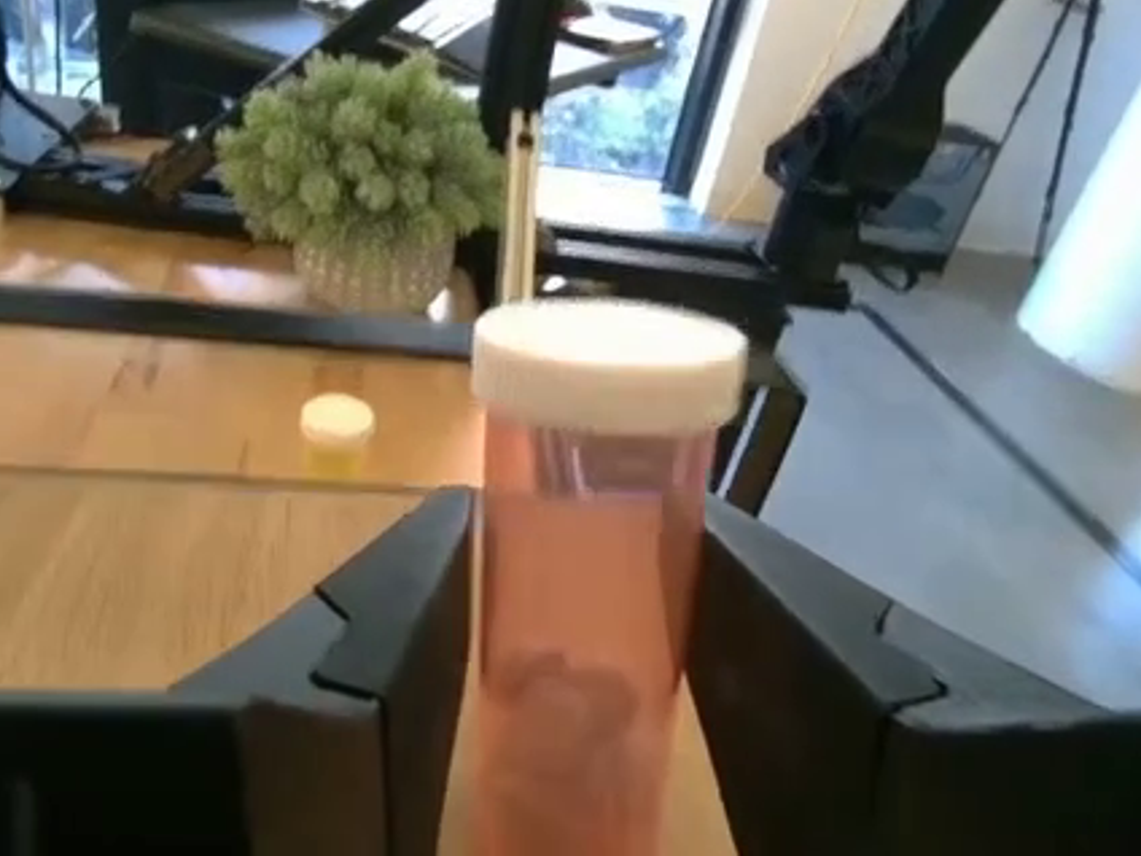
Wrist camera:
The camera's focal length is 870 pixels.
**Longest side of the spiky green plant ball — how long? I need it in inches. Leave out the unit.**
6.1

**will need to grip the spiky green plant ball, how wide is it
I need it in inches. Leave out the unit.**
4.2

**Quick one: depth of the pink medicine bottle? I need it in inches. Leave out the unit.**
3.5

